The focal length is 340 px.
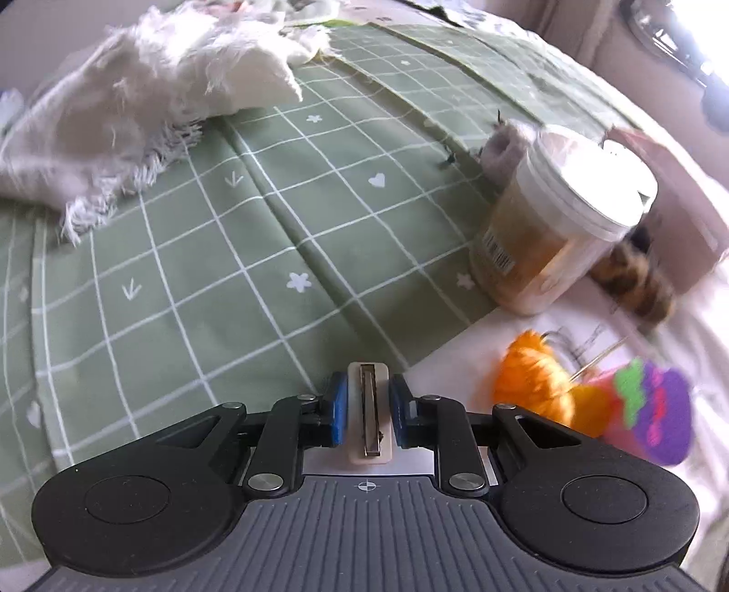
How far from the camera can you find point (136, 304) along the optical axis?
0.168 m

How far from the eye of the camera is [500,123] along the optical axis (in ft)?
1.096

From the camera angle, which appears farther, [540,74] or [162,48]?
[540,74]

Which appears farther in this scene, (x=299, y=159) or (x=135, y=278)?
(x=299, y=159)

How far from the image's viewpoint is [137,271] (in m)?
0.178

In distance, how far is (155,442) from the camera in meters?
0.067

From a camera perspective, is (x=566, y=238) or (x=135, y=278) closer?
(x=566, y=238)

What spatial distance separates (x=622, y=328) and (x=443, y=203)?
0.176 metres

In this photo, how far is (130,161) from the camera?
0.199m

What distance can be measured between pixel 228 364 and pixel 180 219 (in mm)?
111

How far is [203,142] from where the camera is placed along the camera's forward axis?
239mm

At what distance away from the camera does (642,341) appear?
21.4cm

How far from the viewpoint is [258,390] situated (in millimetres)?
158

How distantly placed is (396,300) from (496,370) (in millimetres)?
71

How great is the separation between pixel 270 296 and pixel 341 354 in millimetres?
51

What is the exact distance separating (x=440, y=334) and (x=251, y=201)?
0.493ft

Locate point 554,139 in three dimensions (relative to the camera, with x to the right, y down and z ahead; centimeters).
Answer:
(10.3, -9.0, 15.1)

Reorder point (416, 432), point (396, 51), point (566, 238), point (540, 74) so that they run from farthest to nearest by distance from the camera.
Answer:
point (540, 74) > point (396, 51) > point (566, 238) > point (416, 432)

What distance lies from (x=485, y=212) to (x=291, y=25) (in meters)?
0.503

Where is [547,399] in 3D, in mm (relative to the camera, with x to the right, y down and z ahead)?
(91, 48, 149)

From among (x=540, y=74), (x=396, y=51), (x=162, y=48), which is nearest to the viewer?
(x=162, y=48)

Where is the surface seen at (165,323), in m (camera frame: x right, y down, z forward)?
(-0.111, 0.011, 0.166)

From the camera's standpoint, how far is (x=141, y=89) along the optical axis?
17.4cm
